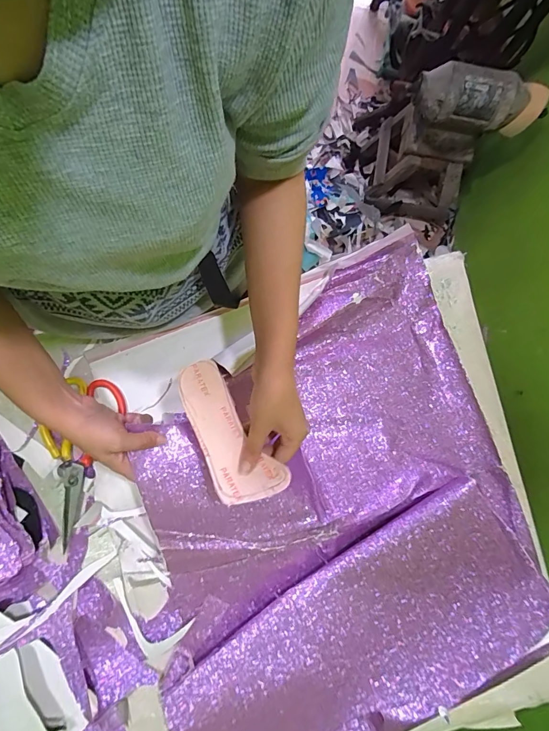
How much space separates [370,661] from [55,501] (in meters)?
0.434

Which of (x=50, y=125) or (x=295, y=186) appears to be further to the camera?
(x=295, y=186)

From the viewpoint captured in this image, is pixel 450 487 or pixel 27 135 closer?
pixel 27 135

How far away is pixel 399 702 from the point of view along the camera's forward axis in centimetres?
46.8

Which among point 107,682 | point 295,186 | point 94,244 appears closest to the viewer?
point 94,244

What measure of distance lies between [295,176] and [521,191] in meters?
1.168

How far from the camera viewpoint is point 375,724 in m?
0.473

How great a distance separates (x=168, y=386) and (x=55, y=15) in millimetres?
406

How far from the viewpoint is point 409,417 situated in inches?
21.40

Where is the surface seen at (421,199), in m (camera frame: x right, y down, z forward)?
(0.535, -0.606, 1.389)

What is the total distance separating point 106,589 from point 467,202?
1589mm

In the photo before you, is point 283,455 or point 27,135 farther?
point 283,455

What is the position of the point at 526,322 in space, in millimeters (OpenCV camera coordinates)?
(800, -138, 1237)

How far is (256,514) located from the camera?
46.3 centimetres

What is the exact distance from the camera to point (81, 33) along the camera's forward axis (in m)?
0.155

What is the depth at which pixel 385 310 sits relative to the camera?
0.552 meters

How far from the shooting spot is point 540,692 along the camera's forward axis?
528 millimetres

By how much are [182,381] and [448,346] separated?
1.247 ft

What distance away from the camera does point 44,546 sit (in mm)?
472

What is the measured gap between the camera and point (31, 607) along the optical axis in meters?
0.467

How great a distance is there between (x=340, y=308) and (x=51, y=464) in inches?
17.08

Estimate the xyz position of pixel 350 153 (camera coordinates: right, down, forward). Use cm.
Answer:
(27.5, -77.4, 137.0)

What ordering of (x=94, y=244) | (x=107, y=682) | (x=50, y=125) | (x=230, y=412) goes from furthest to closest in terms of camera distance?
(x=107, y=682) > (x=230, y=412) > (x=94, y=244) > (x=50, y=125)
